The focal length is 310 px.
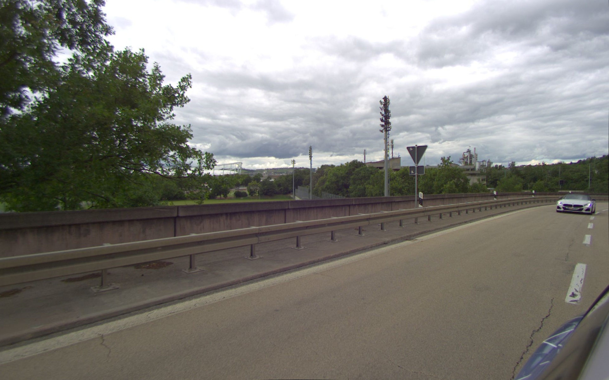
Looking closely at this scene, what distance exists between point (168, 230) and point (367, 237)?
5.15 meters

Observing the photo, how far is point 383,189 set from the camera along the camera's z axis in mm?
52265

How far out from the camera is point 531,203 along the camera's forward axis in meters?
27.7

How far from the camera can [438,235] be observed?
384 inches

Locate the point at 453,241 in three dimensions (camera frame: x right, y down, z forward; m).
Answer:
(4.28, 1.48, 8.80)

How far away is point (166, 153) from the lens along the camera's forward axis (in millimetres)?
6979

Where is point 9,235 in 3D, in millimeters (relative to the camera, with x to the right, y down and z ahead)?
(-4141, 671, 4489)

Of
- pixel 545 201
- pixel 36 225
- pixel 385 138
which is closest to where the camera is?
pixel 36 225

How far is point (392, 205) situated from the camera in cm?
1268

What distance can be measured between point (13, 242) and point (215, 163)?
4.37 m

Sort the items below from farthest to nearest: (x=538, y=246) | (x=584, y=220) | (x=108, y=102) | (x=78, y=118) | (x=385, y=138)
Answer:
(x=385, y=138) → (x=584, y=220) → (x=538, y=246) → (x=108, y=102) → (x=78, y=118)

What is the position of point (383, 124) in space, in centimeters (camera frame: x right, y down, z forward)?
(1194, -858, 4525)

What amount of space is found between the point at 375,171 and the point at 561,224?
182 ft

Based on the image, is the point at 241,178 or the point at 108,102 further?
the point at 241,178

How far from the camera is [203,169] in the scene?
321 inches

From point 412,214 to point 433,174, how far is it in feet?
127

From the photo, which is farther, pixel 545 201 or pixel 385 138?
pixel 385 138

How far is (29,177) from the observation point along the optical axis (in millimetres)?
5463

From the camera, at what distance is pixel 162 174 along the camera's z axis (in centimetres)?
784

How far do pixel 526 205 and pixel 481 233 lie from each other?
63.2 ft

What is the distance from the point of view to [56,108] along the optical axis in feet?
16.2

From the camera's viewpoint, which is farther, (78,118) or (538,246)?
(538,246)

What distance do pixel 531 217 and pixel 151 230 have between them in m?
17.9
